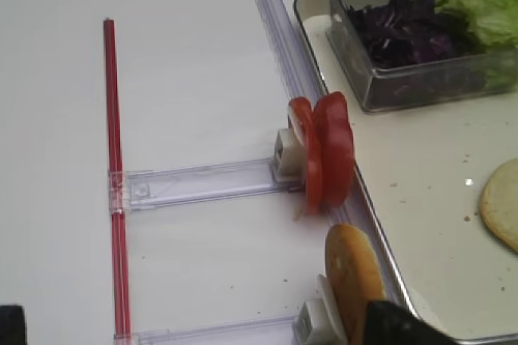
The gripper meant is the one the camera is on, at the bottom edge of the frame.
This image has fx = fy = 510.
tool tip to the tray @ (426, 160) ... 349 millimetres
